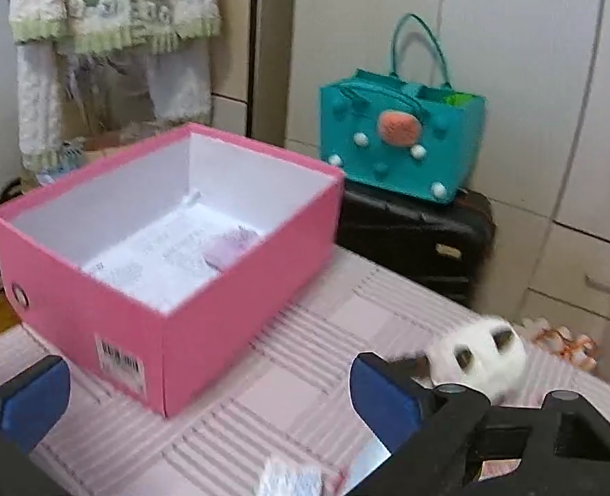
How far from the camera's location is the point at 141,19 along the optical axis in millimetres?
1145

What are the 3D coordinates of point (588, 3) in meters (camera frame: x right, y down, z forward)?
(0.619, -0.493, 0.870)

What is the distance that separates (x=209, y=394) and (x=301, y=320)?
13.1 cm

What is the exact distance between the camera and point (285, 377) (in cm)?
43.2

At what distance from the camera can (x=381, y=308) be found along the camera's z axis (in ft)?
1.745

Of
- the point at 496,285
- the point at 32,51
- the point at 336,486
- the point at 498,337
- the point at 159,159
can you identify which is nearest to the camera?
the point at 336,486

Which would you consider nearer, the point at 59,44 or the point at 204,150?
the point at 204,150

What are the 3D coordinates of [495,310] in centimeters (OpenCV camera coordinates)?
(51.0, 16.1, 128.9)

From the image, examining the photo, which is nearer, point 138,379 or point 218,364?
point 138,379

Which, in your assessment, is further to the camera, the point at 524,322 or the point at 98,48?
the point at 524,322

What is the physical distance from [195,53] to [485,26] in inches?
32.05

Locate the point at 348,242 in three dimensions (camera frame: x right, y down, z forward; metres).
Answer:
(0.093, -0.012, 1.104)

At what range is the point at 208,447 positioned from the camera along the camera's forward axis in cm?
35.7

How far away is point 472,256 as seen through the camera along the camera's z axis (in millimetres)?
1017

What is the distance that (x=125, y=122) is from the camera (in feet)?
5.614

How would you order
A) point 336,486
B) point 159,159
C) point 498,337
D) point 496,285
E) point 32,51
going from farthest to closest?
point 496,285 → point 32,51 → point 159,159 → point 498,337 → point 336,486

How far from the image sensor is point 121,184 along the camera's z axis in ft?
1.704

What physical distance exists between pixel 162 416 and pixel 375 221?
0.765 meters

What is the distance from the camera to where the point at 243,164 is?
584mm

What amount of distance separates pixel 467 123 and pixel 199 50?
0.821 m

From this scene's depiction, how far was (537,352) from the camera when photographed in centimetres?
49.7

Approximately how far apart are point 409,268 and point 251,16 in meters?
0.611

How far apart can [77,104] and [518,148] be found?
139.3cm
